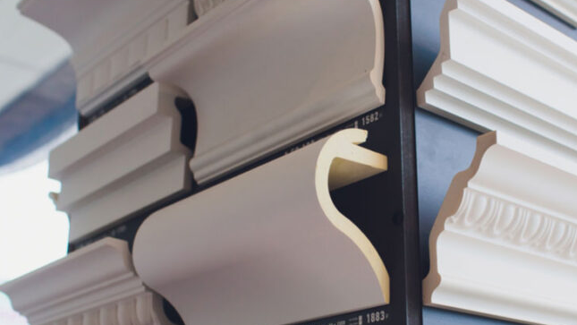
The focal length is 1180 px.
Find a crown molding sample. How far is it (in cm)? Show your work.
Pixel: (267, 244)
Edges: (151, 286), (386, 167)
Size in the image = sqrt((386 - 151)**2 + (286 - 167)**2) = 263 px
Real size ~ 28.0 cm
Distance = focal length * real size / size in the image = 1180 * 28.0 / 263 = 125.6 cm
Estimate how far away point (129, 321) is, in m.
1.53
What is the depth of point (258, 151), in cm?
138.4
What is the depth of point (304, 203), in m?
1.18
